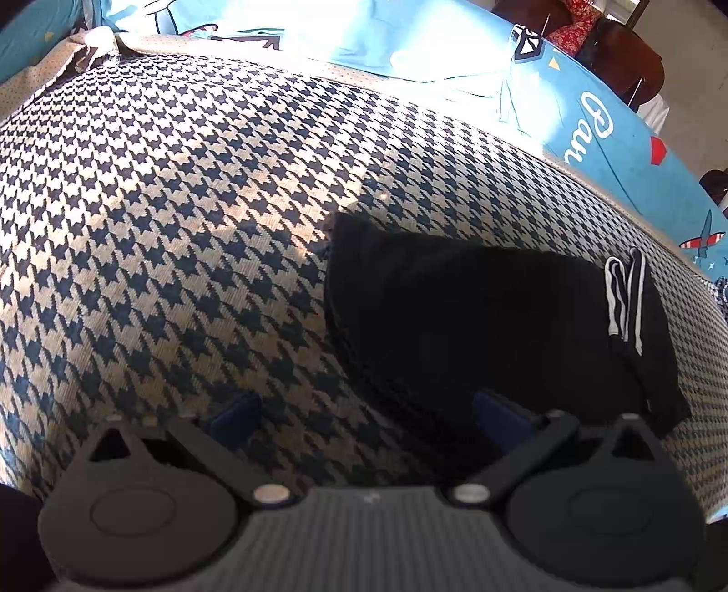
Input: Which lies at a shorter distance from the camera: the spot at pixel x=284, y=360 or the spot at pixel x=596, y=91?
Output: I'd say the spot at pixel x=284, y=360.
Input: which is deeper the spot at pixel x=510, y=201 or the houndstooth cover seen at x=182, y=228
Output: It's the spot at pixel x=510, y=201.
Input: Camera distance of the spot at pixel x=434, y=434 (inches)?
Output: About 6.7 inches from the camera.
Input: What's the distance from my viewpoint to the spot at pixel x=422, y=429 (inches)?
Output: About 6.7 inches.
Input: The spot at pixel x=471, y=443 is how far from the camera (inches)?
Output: It's roughly 6.8 inches from the lens.
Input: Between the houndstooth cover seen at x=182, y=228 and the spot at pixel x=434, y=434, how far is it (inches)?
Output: Just about 7.8 inches.
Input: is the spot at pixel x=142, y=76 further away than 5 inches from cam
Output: yes
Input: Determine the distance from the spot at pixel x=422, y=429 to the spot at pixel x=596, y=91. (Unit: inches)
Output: It's about 22.1 inches.
